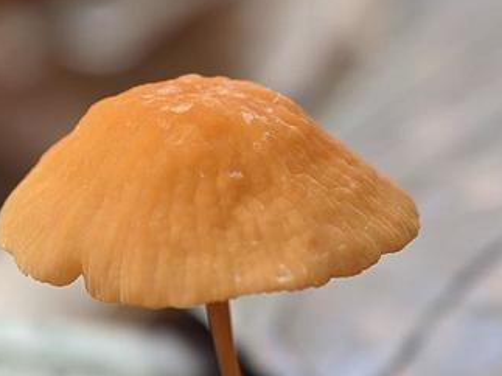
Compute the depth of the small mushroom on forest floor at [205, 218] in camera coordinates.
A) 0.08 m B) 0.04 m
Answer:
A)
